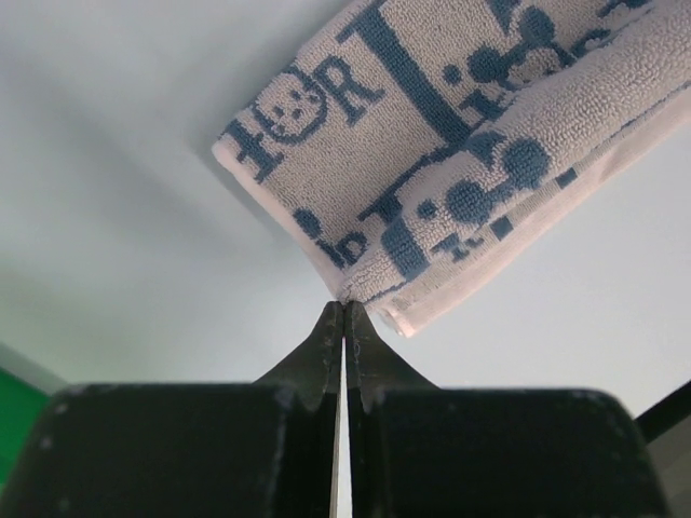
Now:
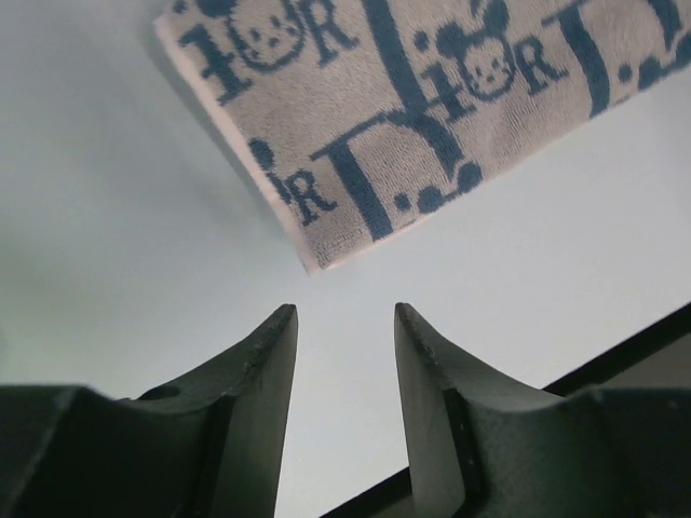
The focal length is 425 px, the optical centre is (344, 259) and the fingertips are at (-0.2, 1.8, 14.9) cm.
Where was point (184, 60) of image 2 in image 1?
[222, 151]
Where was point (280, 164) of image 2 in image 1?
[327, 230]
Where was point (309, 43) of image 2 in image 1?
[332, 106]
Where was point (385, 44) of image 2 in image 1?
[413, 88]
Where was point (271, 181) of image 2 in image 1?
[322, 249]
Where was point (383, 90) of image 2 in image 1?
[421, 132]
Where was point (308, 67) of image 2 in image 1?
[337, 129]
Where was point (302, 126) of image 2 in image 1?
[344, 188]
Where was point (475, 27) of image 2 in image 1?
[511, 44]
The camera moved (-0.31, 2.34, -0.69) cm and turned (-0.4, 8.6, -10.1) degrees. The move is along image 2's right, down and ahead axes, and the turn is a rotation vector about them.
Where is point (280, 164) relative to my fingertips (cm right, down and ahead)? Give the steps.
Same point in image 1: (327, 230)
Lens distortion: small
Without the rotation = (327, 230) rotated by (0.4, -8.6, 10.1) degrees = (268, 218)
Shift in y = 218 - 164 = 54 px
Pixels from centre = 218 - 259 = -41 px
Depth = (focal length * move down - pixels from centre * move ahead) / shift = (425 * 2.34 - (-41) * (-0.69)) / 54 = (994.5 - 28.29) / 54 = 966.21 / 54 = 17.9 cm
Right of the camera = (x - centre x) * depth / focal length = (280 - 344) * 17.9 / 425 = -2.7 cm
Down from the camera = (y - centre y) * depth / focal length = (164 - 259) * 17.9 / 425 = -4.0 cm
Offset = (right, down, depth) - fingertips = (-2.7, -4.0, 17.9) - (-0.2, 1.8, 14.9) = (-2.5, -5.8, 3.0) cm
Between the fingers? no
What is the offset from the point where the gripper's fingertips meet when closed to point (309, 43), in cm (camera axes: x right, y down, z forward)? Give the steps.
Same point in image 1: (332, 106)
Lens distortion: small
Without the rotation = (332, 106) rotated by (0.4, -8.6, 10.1) degrees = (296, 96)
Shift in y = 96 - 43 = 53 px
Pixels from centre = 96 - 259 = -163 px
Depth = (focal length * move down - pixels from centre * move ahead) / shift = (425 * 2.34 - (-163) * (-0.69)) / 53 = (994.5 - 112.47) / 53 = 882.03 / 53 = 16.6 cm
Right of the camera = (x - centre x) * depth / focal length = (309 - 344) * 16.6 / 425 = -1.4 cm
Down from the camera = (y - centre y) * depth / focal length = (43 - 259) * 16.6 / 425 = -8.4 cm
Offset = (right, down, depth) - fingertips = (-1.4, -8.4, 16.6) - (-0.2, 1.8, 14.9) = (-1.2, -10.2, 1.7) cm
Between the fingers? no
